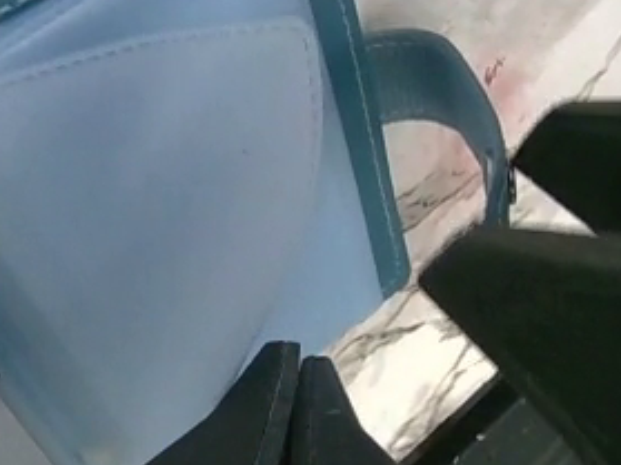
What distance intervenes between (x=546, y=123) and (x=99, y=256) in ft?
0.245

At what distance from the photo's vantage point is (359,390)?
0.737 ft

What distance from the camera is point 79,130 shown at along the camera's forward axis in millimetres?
130

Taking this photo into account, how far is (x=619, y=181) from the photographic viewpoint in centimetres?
13.7

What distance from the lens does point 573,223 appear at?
0.263 m

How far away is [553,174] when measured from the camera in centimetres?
14.2

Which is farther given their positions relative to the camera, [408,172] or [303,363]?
[408,172]

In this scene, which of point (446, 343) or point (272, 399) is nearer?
point (272, 399)

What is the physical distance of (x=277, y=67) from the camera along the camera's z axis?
150 millimetres

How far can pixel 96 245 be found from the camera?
0.457 ft

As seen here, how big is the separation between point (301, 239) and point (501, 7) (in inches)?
2.73

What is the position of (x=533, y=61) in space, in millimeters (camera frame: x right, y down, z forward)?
(53, -41, 208)

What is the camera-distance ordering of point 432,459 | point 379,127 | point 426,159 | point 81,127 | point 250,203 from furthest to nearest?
1. point 432,459
2. point 426,159
3. point 379,127
4. point 250,203
5. point 81,127

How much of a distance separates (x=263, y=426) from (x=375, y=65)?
87mm

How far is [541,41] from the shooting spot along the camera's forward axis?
0.207m

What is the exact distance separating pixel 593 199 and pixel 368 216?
5.8 cm

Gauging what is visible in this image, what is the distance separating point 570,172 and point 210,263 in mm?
64

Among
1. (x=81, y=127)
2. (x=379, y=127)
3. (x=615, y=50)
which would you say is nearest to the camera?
(x=81, y=127)

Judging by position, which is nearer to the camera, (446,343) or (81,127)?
(81,127)

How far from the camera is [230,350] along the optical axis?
0.170 m

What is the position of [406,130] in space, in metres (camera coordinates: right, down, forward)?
(0.021, -0.022, 0.190)

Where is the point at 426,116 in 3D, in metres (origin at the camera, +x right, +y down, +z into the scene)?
(0.025, -0.025, 0.187)

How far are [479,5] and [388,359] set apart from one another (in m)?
0.092
